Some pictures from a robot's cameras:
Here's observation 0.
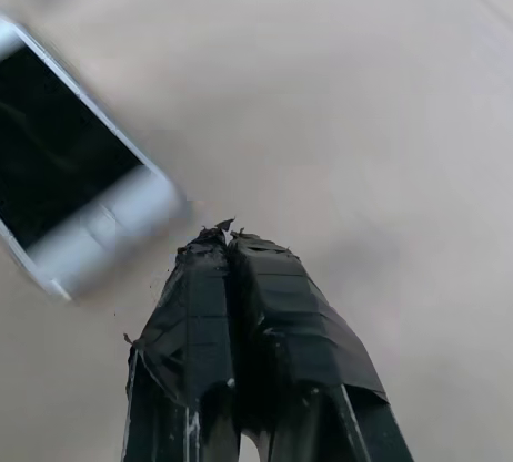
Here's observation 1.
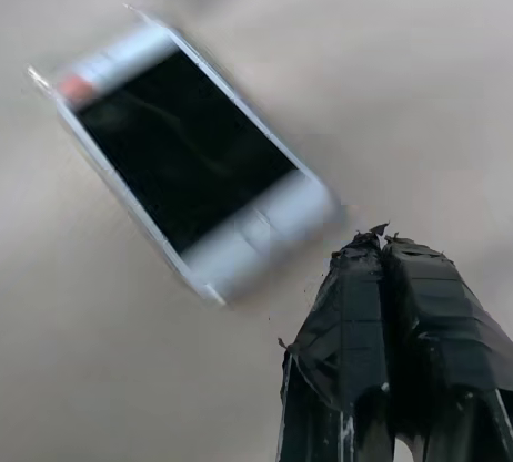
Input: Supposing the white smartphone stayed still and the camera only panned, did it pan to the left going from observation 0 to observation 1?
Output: yes
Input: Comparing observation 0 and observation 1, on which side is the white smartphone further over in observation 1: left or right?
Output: right
